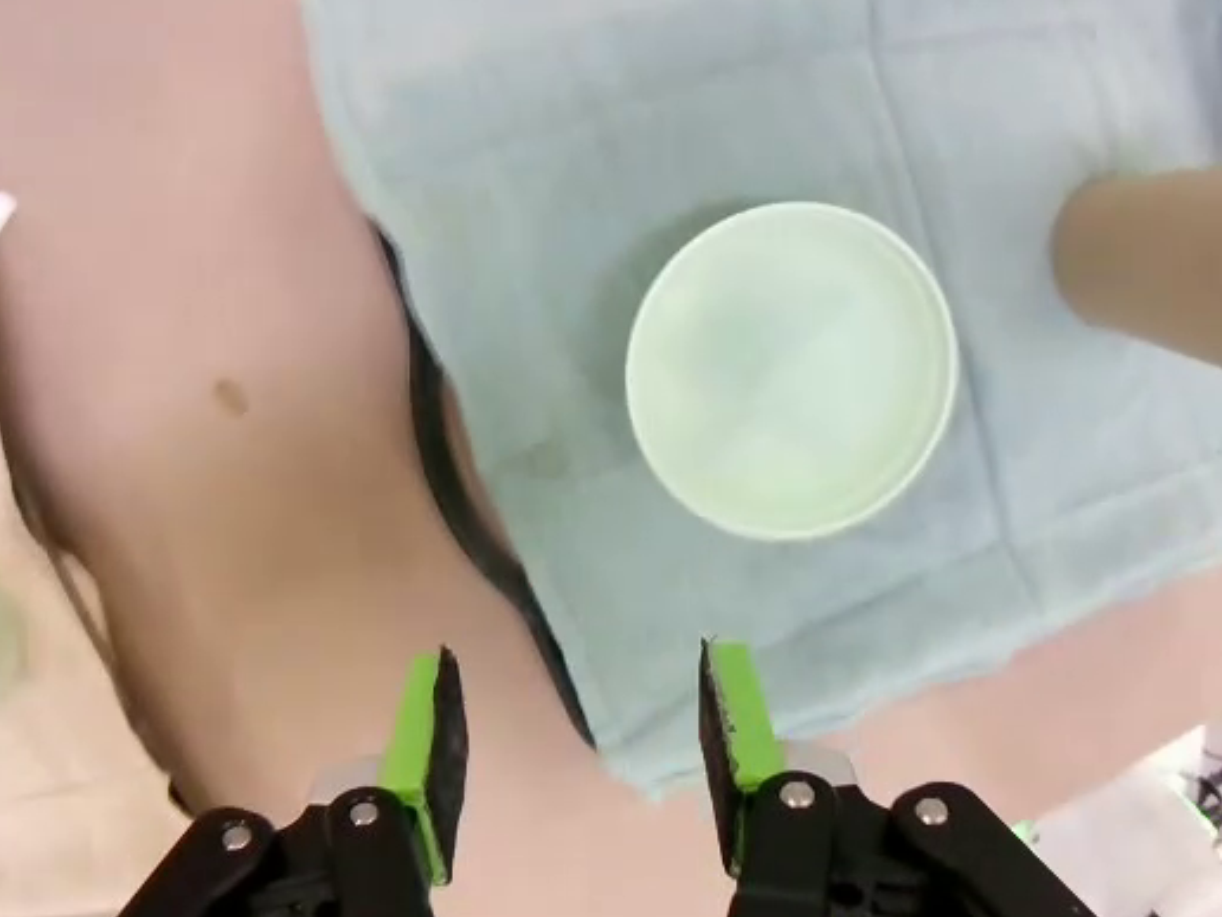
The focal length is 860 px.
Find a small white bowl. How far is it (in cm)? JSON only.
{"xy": [794, 358], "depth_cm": 28.4}
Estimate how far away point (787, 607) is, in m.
0.358
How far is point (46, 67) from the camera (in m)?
0.260
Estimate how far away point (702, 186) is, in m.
0.309
